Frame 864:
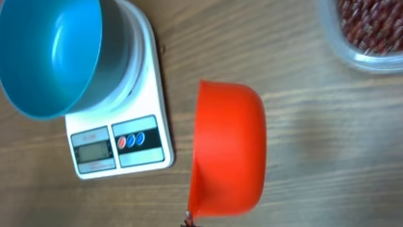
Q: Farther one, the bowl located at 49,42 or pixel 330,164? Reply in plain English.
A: It's the bowl located at 49,42.
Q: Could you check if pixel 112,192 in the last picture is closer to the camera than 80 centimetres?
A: Yes.
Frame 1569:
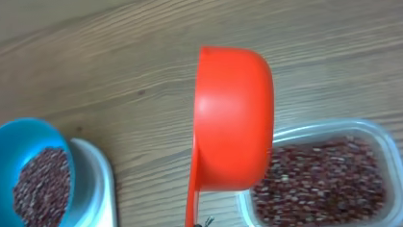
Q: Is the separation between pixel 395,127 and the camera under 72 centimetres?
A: Yes.
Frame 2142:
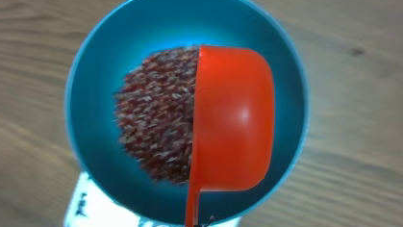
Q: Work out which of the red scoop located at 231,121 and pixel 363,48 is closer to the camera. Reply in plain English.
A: The red scoop located at 231,121 is the nearer one.
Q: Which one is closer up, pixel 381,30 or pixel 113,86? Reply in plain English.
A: Looks like pixel 113,86.
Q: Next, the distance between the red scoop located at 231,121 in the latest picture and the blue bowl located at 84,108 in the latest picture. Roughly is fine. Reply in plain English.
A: About 16 centimetres apart.
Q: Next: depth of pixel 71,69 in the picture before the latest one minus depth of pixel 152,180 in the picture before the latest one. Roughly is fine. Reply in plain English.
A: Roughly 9 centimetres.
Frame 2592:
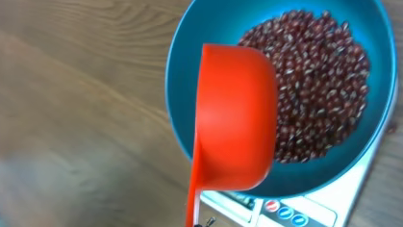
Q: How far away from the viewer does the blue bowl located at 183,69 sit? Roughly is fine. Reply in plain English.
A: 27 centimetres or so.
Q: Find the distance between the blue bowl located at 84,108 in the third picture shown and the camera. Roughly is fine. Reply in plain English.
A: 23 centimetres or so.
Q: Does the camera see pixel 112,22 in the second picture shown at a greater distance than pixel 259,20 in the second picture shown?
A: Yes.
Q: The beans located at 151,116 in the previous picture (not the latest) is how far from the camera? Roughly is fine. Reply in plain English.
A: The camera is 26 centimetres from the beans located at 151,116 in the previous picture (not the latest).
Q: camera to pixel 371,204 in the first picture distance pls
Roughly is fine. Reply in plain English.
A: Roughly 27 centimetres.
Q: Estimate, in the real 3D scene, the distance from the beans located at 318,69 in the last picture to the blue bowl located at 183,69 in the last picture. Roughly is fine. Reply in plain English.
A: The distance is about 11 centimetres.
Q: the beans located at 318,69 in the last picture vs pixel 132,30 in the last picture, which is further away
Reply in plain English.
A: pixel 132,30 in the last picture
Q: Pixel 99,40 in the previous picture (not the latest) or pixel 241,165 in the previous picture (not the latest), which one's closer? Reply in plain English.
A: Pixel 241,165 in the previous picture (not the latest) sits closer.
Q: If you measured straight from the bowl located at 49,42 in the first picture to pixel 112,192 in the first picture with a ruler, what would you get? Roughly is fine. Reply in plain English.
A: Roughly 21 centimetres in a straight line.
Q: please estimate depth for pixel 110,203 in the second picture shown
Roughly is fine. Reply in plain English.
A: Roughly 42 centimetres.
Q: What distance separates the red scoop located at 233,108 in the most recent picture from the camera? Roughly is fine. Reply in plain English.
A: Approximately 9 centimetres.
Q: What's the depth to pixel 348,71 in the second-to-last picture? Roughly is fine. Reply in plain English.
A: Somewhere near 32 centimetres.
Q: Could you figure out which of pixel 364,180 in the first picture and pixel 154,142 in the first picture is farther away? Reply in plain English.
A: The more distant is pixel 154,142 in the first picture.
